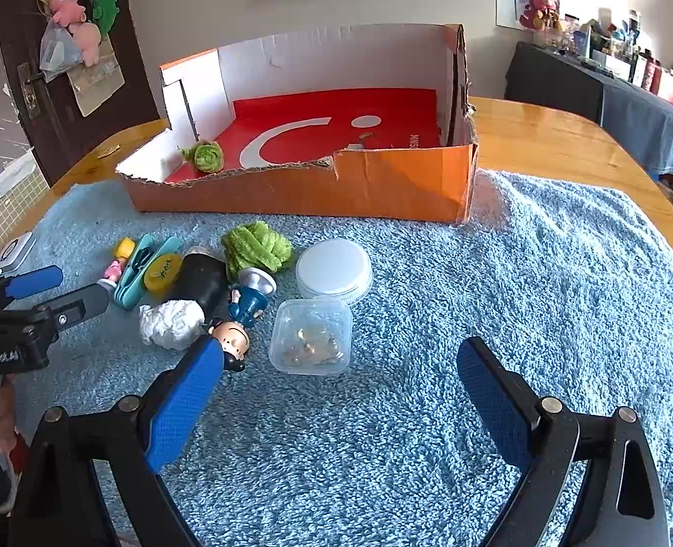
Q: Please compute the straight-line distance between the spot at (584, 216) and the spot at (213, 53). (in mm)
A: Approximately 419 mm.
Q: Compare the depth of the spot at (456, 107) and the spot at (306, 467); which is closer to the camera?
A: It's the spot at (306, 467).
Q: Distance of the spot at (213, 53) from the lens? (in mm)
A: Roughly 282 mm.
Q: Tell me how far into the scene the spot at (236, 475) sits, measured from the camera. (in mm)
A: The spot at (236, 475) sits about 99 mm away.
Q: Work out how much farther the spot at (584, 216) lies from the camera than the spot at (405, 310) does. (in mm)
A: Close to 26 mm.
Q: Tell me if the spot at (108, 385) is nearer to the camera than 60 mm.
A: no
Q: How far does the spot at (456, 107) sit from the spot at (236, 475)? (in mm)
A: It comes to 285 mm.
